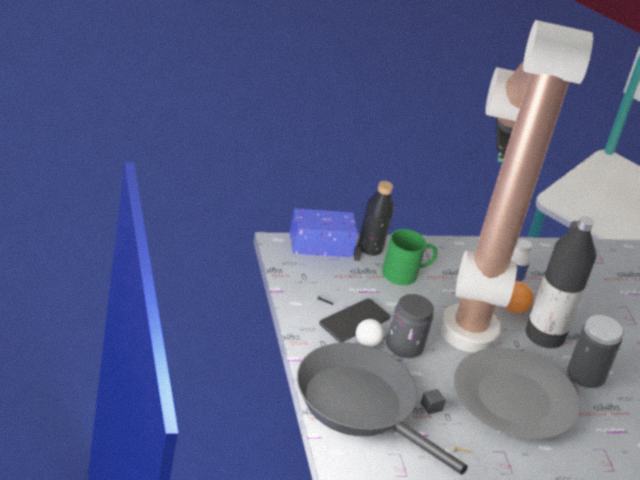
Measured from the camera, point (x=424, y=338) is 2.97 m away.
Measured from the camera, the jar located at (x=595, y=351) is 2.95 m away.
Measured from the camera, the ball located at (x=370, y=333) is 2.96 m away.
